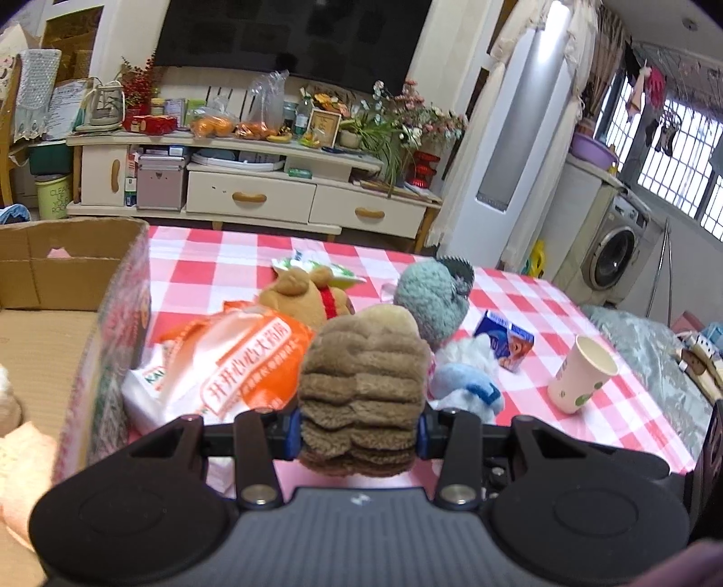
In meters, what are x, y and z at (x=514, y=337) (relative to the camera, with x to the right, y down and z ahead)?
(0.173, 0.021, 0.351)

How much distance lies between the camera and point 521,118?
112.3cm

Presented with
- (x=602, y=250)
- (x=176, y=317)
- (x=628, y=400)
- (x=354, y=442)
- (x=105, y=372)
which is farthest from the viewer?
(x=602, y=250)

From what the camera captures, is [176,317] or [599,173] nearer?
[176,317]

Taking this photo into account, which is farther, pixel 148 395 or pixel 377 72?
pixel 377 72

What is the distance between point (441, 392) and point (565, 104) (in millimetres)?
1520

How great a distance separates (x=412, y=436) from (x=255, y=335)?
12.6 centimetres

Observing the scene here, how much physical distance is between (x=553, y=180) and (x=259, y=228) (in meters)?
1.320

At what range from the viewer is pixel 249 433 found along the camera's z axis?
0.087 metres

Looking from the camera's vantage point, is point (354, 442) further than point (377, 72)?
No

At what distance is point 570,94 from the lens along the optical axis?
39.74 inches

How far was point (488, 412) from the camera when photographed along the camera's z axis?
21.6 centimetres

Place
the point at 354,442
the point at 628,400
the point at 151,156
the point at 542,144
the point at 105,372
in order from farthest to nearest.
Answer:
the point at 542,144
the point at 151,156
the point at 628,400
the point at 105,372
the point at 354,442

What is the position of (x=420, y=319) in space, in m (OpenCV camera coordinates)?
(0.049, 0.001, 0.272)

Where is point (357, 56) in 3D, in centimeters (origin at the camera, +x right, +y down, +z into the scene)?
(-0.8, -112.2, 112.7)

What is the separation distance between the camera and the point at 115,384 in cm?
15.7

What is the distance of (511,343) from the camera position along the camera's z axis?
353 mm

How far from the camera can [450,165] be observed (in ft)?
4.920

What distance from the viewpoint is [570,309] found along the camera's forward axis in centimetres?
59.8

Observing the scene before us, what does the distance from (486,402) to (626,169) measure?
8.932 feet

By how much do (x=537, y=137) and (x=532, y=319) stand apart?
43.60 inches

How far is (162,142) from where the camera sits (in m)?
0.960

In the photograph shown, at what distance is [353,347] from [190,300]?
26.1cm
